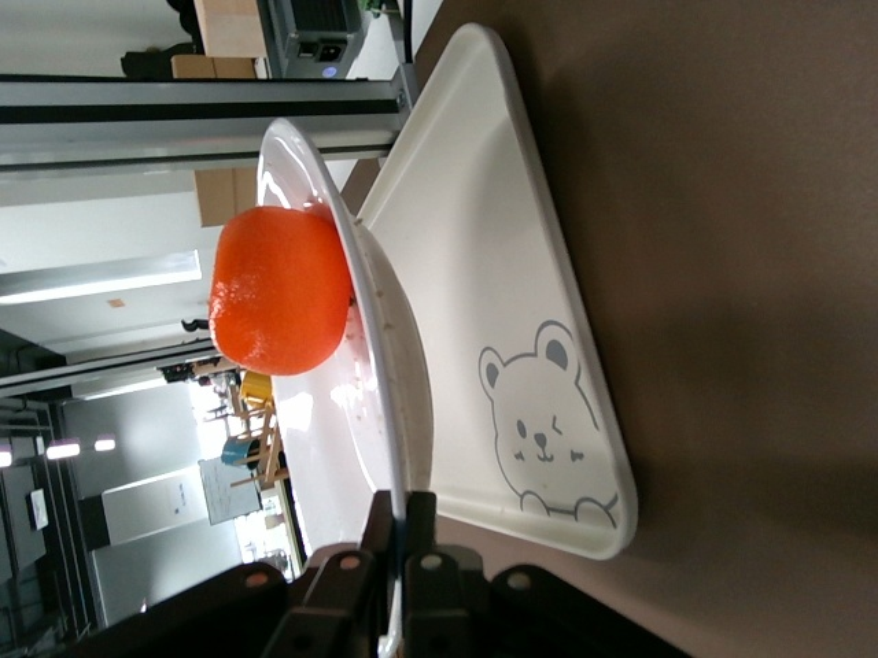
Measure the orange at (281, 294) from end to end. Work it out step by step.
Real size ≈ 6.5 cm
Endpoints: (272, 373), (291, 211)
Size in the image = √((291 - 272)² + (373 - 211)²) = 163 px
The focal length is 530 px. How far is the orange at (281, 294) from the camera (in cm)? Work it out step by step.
Distance from the camera = focal length · real size / size in the image = 530 · 6.5 / 163 = 21.1 cm
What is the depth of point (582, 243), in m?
0.229
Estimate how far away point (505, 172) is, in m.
0.267
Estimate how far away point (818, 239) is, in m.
0.141
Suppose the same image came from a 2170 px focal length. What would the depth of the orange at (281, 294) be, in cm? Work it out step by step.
Distance from the camera = focal length · real size / size in the image = 2170 · 6.5 / 163 = 86.5 cm
